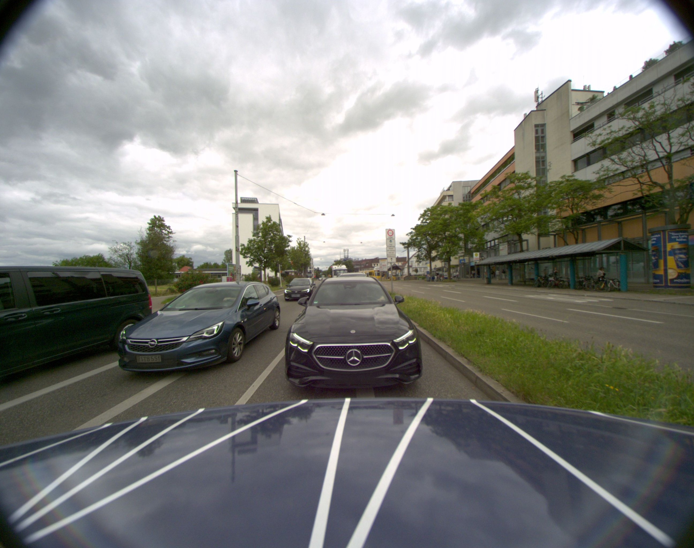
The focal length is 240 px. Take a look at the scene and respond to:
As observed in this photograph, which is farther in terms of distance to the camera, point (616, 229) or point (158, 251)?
point (158, 251)

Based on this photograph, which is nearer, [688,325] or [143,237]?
[688,325]

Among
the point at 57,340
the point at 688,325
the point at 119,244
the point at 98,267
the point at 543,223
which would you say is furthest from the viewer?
the point at 119,244

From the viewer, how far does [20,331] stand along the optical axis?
3.67m

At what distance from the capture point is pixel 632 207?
28.1 metres

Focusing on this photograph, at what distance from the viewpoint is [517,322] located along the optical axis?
323 inches

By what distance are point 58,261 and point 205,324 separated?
5280cm

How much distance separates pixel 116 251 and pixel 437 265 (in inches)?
2936

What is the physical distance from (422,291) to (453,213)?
22.7m

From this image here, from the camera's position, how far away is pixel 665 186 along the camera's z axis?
57.7 feet

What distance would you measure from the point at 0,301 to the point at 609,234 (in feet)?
130

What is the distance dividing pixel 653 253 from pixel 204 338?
24.7 m

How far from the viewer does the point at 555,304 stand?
13.3m

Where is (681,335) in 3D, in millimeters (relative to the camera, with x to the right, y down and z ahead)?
(9178, 1612, 6722)

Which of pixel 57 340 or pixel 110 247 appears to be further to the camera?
pixel 110 247

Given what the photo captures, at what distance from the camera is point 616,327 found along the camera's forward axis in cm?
760

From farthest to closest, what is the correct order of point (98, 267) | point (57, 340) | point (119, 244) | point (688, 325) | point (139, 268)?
point (139, 268) → point (119, 244) → point (98, 267) → point (688, 325) → point (57, 340)

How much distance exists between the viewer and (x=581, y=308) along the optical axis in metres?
12.0

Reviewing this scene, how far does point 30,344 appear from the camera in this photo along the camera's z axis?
12.3 feet

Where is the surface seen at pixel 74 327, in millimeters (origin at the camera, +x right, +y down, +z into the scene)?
(-4894, 913, 4362)

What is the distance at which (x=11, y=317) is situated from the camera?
359 cm

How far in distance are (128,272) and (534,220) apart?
200 ft

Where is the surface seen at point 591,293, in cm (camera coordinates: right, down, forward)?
(1717, 121, 1719)
